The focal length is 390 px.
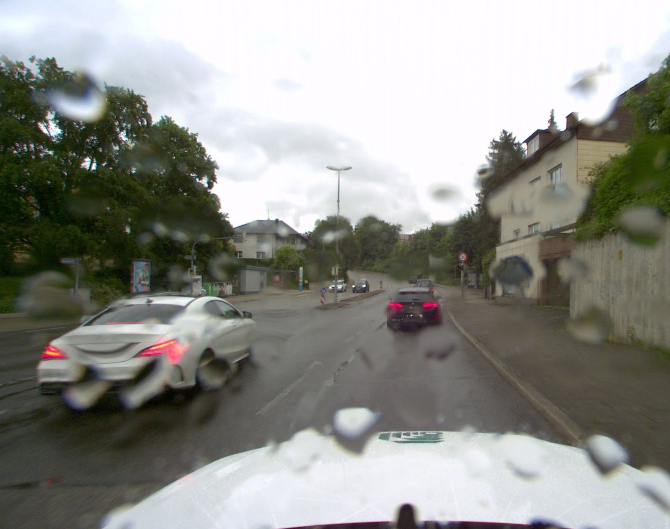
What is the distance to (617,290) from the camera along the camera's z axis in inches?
321

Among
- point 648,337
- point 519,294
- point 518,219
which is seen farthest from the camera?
point 518,219

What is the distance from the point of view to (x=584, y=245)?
1010 cm

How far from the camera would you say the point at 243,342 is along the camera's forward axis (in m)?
7.75

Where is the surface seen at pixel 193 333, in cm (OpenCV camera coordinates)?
(-183, 93, 569)

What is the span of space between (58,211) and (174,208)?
31.9 ft

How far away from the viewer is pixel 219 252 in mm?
43263

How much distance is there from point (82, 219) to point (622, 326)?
32.7m

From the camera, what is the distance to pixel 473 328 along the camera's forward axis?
12518mm

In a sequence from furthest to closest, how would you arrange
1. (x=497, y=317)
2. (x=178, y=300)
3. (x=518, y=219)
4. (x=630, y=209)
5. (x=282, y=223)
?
(x=282, y=223)
(x=518, y=219)
(x=497, y=317)
(x=630, y=209)
(x=178, y=300)

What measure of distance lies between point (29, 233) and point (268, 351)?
28.1 m

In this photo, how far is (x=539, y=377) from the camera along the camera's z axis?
5.29 m

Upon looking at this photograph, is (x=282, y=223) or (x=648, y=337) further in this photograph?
(x=282, y=223)

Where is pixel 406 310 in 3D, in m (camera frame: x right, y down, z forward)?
(2.38, 1.48, 12.38)

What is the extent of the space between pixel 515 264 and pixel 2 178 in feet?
100

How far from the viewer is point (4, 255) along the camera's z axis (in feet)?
93.5

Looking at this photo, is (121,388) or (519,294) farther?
(519,294)

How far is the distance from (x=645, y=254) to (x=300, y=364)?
7.36 metres

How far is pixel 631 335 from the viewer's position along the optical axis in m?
7.45

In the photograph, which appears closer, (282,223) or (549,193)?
(549,193)

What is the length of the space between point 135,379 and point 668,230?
8.93m

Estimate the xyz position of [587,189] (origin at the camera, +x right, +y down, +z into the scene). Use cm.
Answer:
(861, -255, 1213)

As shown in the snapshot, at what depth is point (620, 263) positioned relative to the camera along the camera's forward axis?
26.5 feet
